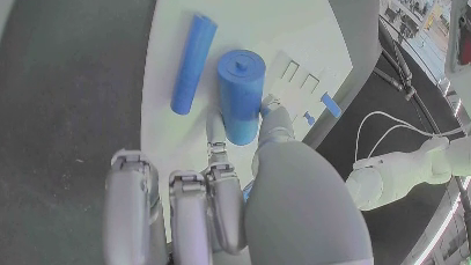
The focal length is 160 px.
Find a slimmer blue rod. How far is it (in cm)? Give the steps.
Pixel: (193, 60)
Endpoints: (178, 114), (206, 16)
Apparent size = √((206 − 178)² + (114 − 16)²) = 102 px
Physical size ≈ 5.1 cm
Depth = focal length × physical size ÷ apparent size = 160 × 5.1 ÷ 102 = 8.0 cm
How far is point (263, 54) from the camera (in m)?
0.126
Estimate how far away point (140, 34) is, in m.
0.063
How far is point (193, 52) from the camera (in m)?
0.075
